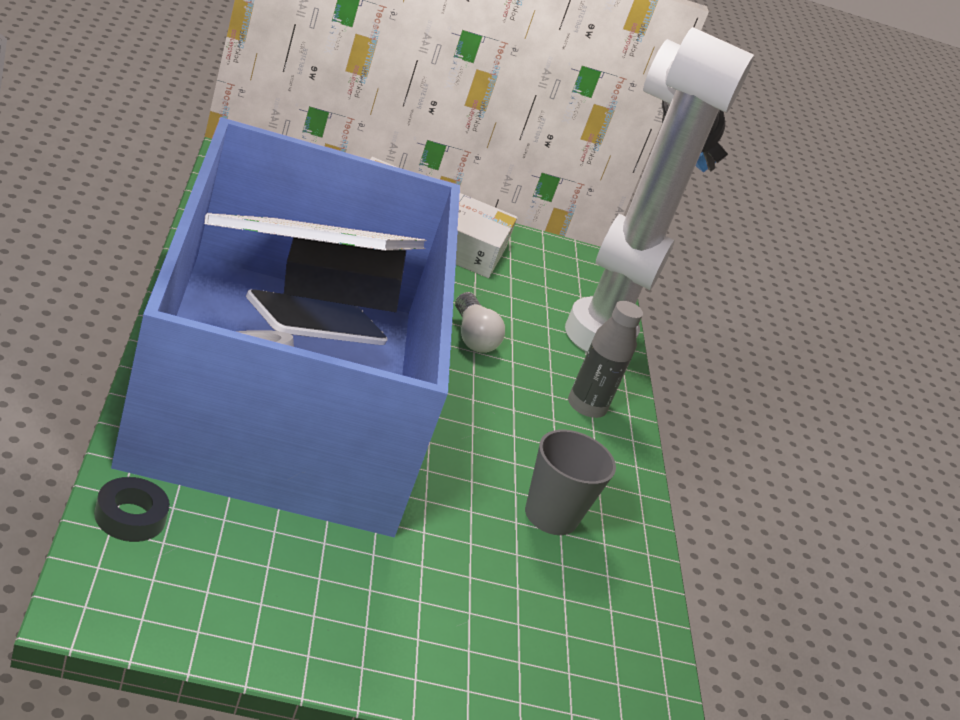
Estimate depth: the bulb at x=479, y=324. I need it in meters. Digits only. 1.6
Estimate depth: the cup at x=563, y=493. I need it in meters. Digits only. 1.3
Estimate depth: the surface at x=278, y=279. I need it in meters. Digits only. 1.6
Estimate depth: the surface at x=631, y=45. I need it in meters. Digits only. 1.9
